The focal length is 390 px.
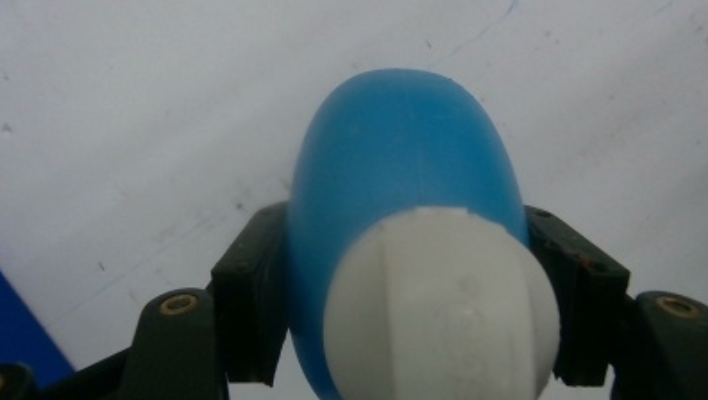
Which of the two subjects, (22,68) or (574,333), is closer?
(574,333)

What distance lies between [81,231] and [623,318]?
0.918 ft

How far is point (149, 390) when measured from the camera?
50 millimetres

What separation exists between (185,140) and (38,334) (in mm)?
149

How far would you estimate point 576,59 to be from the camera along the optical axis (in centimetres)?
24.3

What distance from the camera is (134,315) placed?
245 millimetres

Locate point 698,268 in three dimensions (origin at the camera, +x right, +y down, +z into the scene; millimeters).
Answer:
(226, 45, 247)

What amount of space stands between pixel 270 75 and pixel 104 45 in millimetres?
103

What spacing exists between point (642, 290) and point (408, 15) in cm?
23.4

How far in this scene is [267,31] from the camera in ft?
0.792

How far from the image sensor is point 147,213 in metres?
0.243

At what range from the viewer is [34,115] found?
242mm

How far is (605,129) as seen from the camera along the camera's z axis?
0.802ft

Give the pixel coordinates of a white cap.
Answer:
[440, 309]

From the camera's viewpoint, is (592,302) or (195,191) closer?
(592,302)

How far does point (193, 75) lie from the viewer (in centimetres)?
24.2

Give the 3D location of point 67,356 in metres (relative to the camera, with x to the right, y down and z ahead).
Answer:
(-0.180, 0.098, 0.245)
